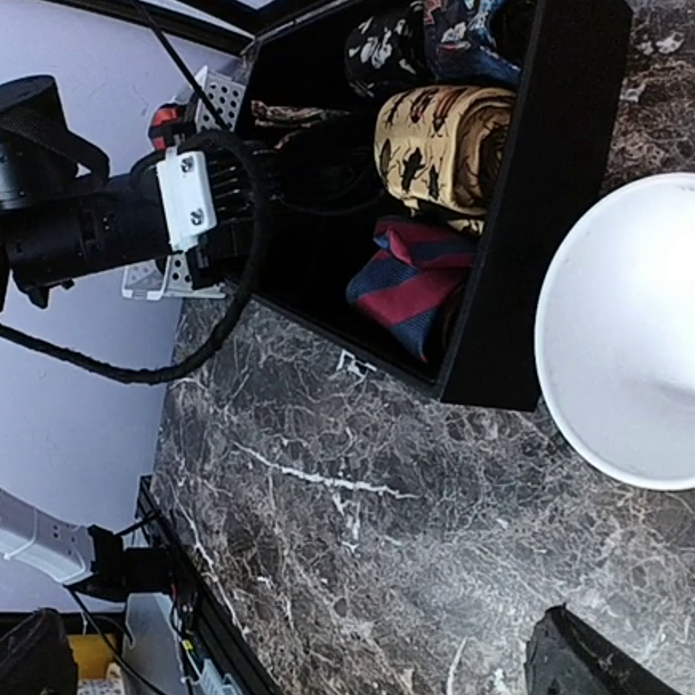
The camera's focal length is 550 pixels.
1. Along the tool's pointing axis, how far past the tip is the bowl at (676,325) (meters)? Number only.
0.124
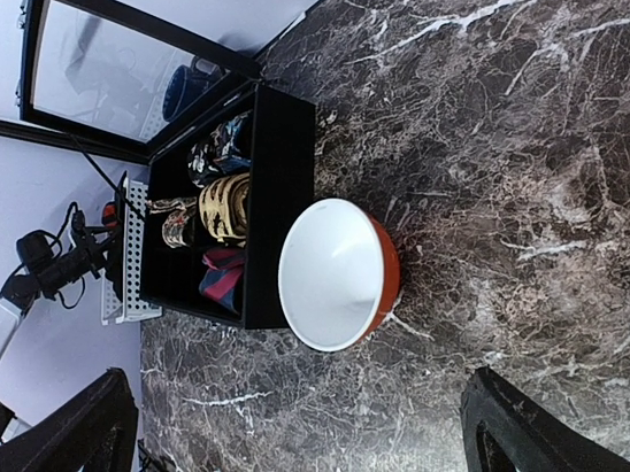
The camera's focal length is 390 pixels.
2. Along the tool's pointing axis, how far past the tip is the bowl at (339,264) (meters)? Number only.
0.216
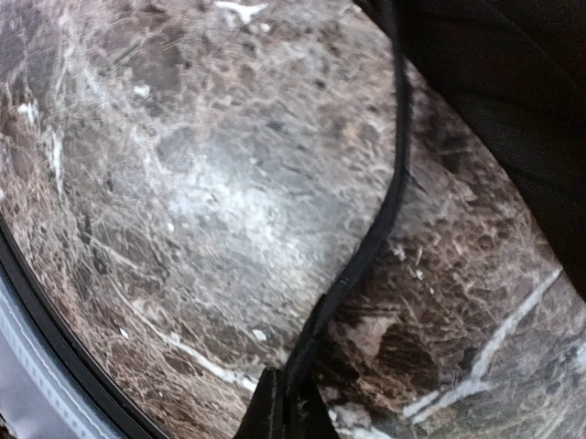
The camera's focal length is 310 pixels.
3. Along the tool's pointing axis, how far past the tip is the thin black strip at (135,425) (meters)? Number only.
0.014
